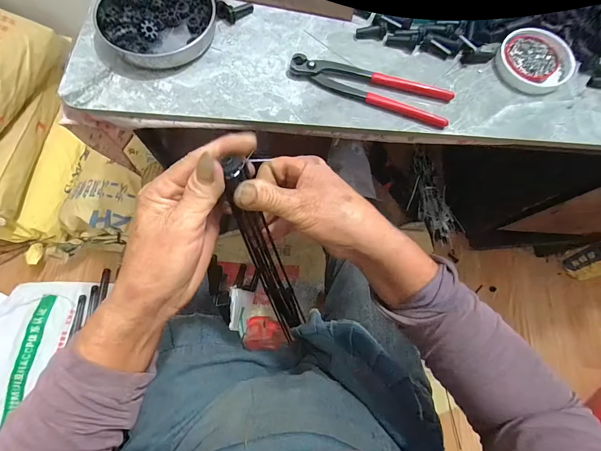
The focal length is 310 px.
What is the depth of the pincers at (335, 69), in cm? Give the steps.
Opposite edges: (290, 61), (447, 102)
Physical size ~ 19.7 cm
Size in pixels = sqrt((447 - 290)**2 + (102 - 61)**2) = 162 px
Distance from the camera = focal length * physical size / size in pixels = 310 * 19.7 / 162 = 37.7 cm
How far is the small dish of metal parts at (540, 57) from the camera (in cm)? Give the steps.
Opposite edges: (493, 61), (576, 61)
Physical size ~ 10.4 cm
Size in pixels = 576 - 493 = 83 px
Distance from the camera = focal length * physical size / size in pixels = 310 * 10.4 / 83 = 38.8 cm
